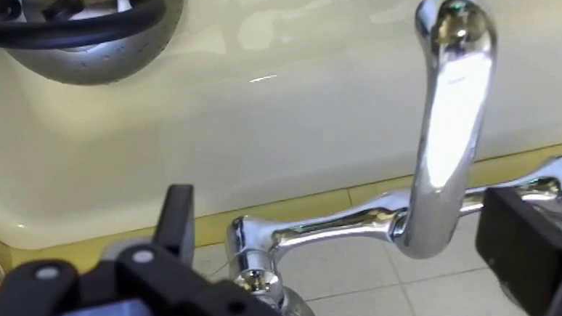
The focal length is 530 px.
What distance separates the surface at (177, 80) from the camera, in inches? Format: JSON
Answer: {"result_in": 23.3}
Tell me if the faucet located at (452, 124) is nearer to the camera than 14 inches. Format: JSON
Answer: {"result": true}
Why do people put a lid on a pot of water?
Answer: A lid traps heat, so the water boils faster.
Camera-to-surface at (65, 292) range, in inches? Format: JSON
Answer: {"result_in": 3.9}
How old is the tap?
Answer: Can't tell from the photo.
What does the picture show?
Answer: A shiny chrome faucet beside a white sink, with a rounded metal object with a black handle-like part in the sink and dark gripper parts at the bottom of the view.
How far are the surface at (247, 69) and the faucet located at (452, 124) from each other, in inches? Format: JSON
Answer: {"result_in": 15.0}
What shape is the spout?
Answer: A curved, bent tube.
